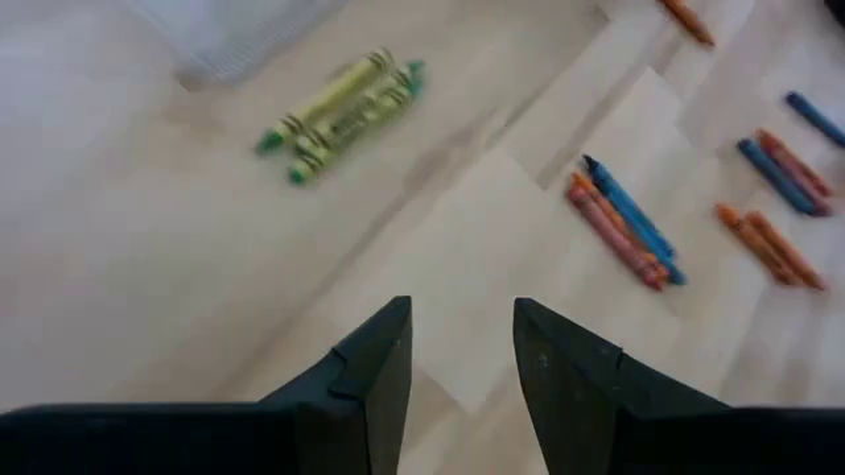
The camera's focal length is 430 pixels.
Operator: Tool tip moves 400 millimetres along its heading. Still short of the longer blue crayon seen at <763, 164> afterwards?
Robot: nope
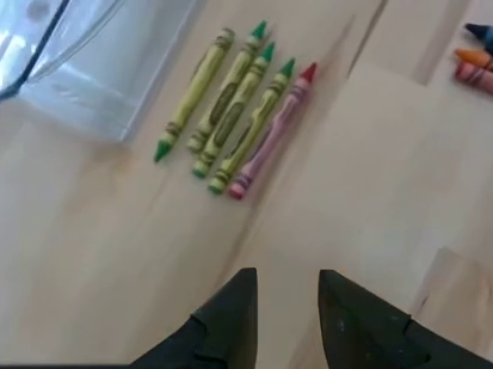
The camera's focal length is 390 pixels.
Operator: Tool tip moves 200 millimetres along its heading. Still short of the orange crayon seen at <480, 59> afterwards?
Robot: nope
